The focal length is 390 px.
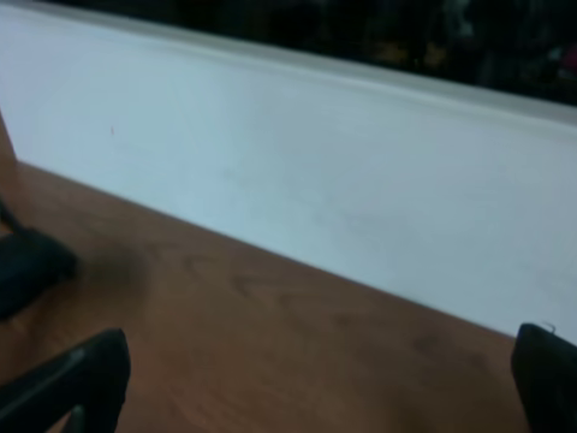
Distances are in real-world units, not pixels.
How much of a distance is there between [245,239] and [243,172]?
154mm

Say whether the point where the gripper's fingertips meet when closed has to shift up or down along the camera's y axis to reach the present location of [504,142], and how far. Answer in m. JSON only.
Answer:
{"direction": "up", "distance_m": 0.132}

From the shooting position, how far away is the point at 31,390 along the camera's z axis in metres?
0.068

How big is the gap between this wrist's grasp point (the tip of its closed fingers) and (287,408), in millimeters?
490

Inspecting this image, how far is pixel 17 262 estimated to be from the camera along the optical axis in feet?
2.183

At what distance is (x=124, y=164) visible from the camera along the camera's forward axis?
33.61 inches

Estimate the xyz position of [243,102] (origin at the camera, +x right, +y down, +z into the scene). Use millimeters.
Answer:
(-72, -186, 645)

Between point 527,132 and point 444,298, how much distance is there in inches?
12.22

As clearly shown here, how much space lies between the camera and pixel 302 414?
524 millimetres

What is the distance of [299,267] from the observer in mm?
763

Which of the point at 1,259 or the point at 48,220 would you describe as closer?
the point at 1,259

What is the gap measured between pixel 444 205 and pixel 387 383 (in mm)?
278

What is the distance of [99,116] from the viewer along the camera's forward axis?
2.677ft

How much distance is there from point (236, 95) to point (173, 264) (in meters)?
0.335

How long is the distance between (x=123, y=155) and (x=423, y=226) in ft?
2.049

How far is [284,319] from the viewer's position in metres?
0.657

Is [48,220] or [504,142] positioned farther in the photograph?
[48,220]

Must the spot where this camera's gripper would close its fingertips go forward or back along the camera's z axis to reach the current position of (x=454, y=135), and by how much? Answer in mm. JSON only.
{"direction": "forward", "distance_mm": 423}

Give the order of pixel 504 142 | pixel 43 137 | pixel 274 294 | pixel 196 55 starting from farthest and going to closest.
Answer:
pixel 43 137 → pixel 274 294 → pixel 196 55 → pixel 504 142

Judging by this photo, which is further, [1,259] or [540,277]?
[1,259]

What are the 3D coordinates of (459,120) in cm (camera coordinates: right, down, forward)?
(23.0, -12.8, 50.6)

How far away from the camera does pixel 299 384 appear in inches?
22.07

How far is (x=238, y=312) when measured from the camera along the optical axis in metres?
0.667

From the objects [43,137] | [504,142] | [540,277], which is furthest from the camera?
[43,137]

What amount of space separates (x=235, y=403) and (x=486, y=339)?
0.417 metres

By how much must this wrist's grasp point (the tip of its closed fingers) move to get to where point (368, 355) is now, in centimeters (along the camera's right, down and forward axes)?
(11.9, 18.3, 50.8)

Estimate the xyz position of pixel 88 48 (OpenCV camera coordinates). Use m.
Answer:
(-0.367, -0.309, 0.741)
